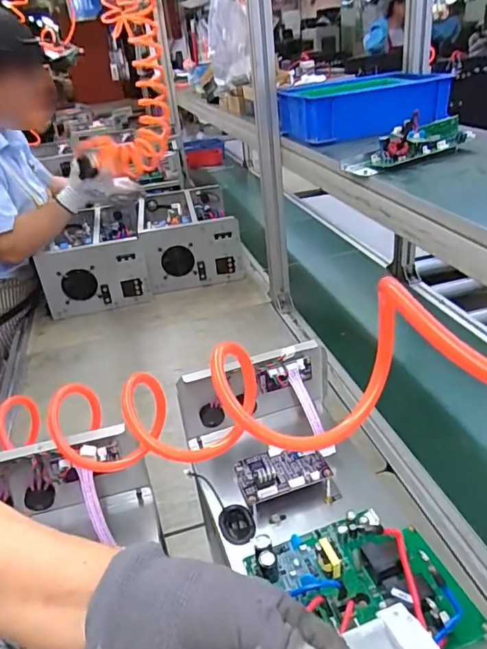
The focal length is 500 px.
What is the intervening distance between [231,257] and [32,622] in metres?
1.159

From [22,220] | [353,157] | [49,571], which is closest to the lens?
[49,571]

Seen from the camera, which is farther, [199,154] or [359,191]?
[199,154]

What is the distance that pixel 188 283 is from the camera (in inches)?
54.17

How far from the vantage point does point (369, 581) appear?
0.417 m

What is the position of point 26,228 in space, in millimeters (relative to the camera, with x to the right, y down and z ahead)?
(-505, -223, 1166)

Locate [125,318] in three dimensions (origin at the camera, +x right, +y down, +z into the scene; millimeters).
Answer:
(-301, -15, 1284)

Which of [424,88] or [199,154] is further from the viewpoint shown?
[199,154]

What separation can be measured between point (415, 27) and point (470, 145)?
0.451 meters

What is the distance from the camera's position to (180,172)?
176.7 cm

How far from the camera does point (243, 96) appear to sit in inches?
53.48

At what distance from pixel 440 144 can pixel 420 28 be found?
477mm

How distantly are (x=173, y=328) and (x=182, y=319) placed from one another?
3.4 cm

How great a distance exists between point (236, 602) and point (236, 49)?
4.597 ft

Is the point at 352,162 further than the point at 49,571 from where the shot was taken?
Yes

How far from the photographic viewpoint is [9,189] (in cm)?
116.0

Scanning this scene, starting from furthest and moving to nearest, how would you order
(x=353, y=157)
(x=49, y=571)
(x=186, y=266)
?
(x=186, y=266)
(x=353, y=157)
(x=49, y=571)

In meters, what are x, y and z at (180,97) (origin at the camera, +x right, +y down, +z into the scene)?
(-0.288, -1.034, 2.280)

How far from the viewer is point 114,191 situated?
54.36 inches

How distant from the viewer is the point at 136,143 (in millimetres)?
986

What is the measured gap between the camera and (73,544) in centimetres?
28.0

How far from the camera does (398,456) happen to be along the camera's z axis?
0.774 meters

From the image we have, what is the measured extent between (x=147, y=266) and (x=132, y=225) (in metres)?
0.308
